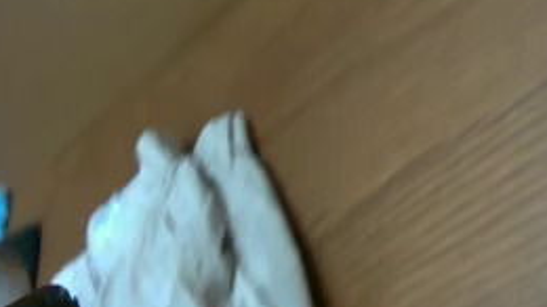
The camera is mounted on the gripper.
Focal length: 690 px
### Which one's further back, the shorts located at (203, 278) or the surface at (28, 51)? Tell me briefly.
I think the surface at (28, 51).

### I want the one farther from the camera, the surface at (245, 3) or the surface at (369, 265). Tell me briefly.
The surface at (245, 3), I'd say.

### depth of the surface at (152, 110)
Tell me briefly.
Looks like 0.731 m.

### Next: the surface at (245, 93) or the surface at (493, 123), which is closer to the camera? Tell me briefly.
The surface at (493, 123) is closer.

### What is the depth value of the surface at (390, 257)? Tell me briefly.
Close to 0.450 m.

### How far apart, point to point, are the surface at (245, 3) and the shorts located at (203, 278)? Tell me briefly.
approx 0.266 m

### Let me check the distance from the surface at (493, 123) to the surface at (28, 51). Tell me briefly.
Somewhere around 0.468 m.

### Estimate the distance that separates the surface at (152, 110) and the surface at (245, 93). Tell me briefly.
Somewhere around 0.151 m.

